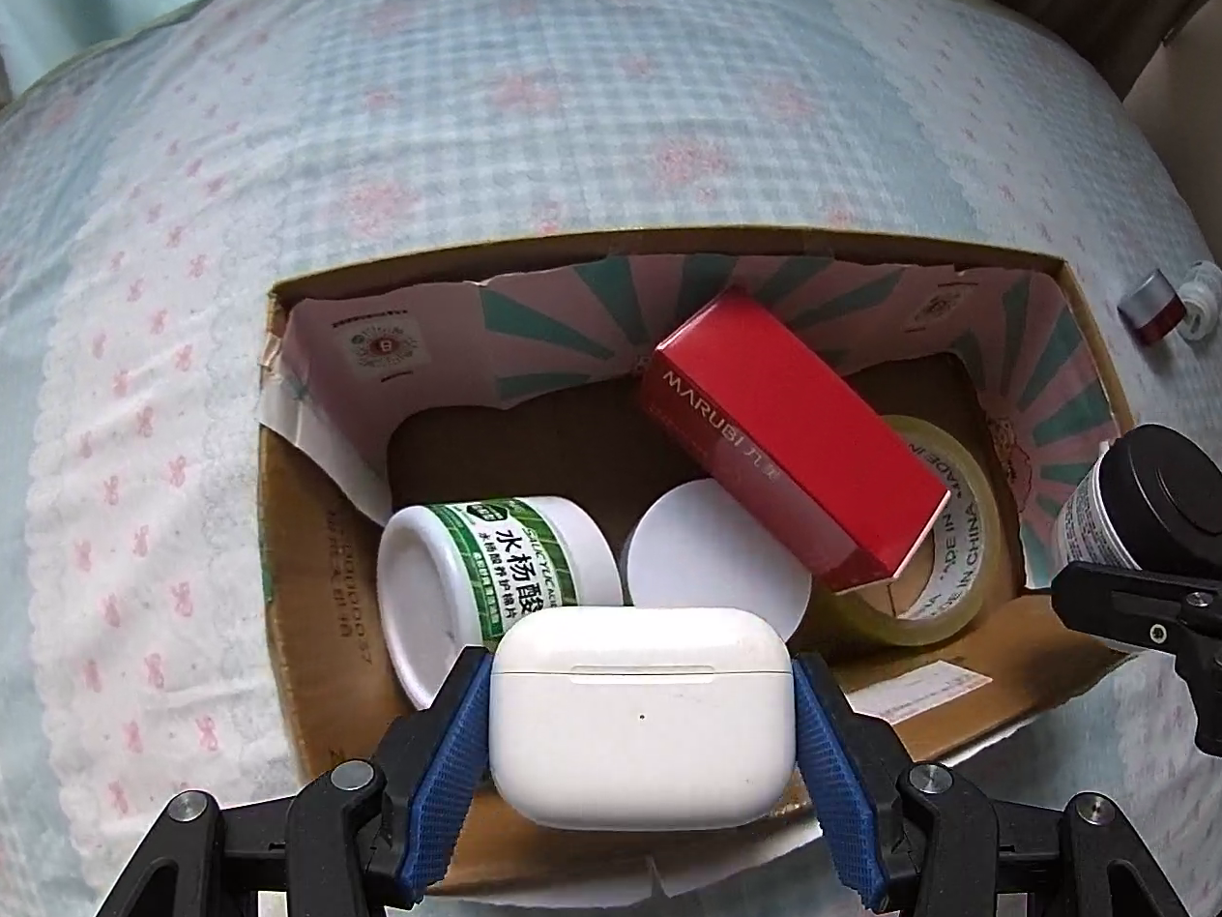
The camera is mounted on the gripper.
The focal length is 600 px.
### Would the tape roll @ <946, 598> be right of centre in a horizontally flipped copy of this image? Format: JSON
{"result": "no"}

### In a per-half count of items, which half's total, right or left, does the tape roll @ <946, 598> add to? Format: JSON
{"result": "right"}

